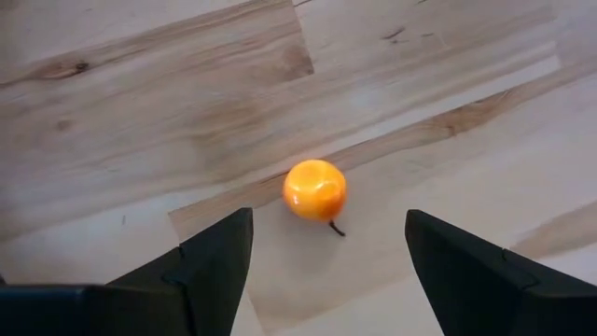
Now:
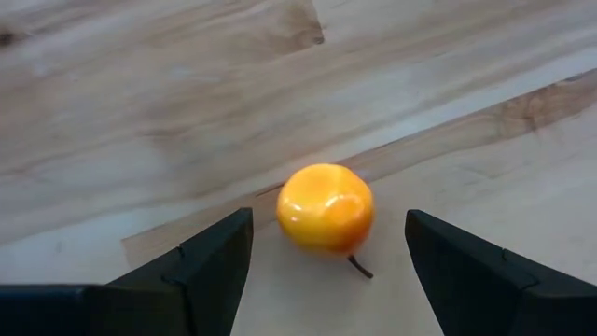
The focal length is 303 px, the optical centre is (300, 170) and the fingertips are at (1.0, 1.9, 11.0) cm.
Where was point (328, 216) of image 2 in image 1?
[317, 195]
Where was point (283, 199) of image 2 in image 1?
[287, 183]
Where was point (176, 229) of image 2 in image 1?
[208, 204]
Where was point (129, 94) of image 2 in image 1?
[174, 109]
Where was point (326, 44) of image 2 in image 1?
[315, 74]
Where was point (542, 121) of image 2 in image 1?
[459, 130]
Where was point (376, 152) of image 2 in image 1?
[348, 150]
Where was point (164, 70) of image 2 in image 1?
[199, 91]
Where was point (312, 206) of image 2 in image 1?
[306, 188]
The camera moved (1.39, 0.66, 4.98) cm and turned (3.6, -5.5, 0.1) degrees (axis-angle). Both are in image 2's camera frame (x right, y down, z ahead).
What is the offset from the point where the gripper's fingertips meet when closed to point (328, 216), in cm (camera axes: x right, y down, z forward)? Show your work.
Same point in image 1: (317, 195)
Lens distortion: small
Corrected for the turn = (317, 195) rotated by (-3.6, 5.5, -0.1) degrees = (347, 215)
Shift in x = 347 - 328 = 19 px
Pixels from centre = 347 - 300 = 47 px
Depth = (focal length * move right - pixels from centre * move ahead) / shift = (303 * 1.39 - 47 * 4.98) / 19 = (421.17 - 234.06) / 19 = 187.11 / 19 = 9.8 cm
Right of the camera = (x - centre x) * depth / focal length = (328 - 300) * 9.8 / 303 = 0.9 cm
Down from the camera = (y - centre y) * depth / focal length = (216 - 170) * 9.8 / 303 = 1.5 cm
From the fingertips = (right, down, depth) - fingertips = (0.9, 1.5, 9.8) - (1.0, 1.9, 11.0) = (-0.1, -0.4, -1.2) cm
Between the fingers? yes
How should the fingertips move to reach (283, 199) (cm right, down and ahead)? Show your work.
Same point in image 1: (287, 183)
Lens distortion: small
Corrected for the turn = (287, 183) rotated by (-3.6, 5.5, -0.1) degrees = (316, 202)
Shift in x = 316 - 283 = 33 px
Pixels from centre = 316 - 300 = 16 px
Depth = (focal length * move right - pixels from centre * move ahead) / shift = (303 * 1.39 - 16 * 4.98) / 33 = (421.17 - 79.68) / 33 = 341.49 / 33 = 10.3 cm
Right of the camera = (x - centre x) * depth / focal length = (283 - 300) * 10.3 / 303 = -0.6 cm
Down from the camera = (y - centre y) * depth / focal length = (199 - 170) * 10.3 / 303 = 1.0 cm
From the fingertips = (right, down, depth) - fingertips = (-0.6, 1.0, 10.3) - (1.0, 1.9, 11.0) = (-1.6, -0.9, -0.7) cm
Between the fingers? maybe
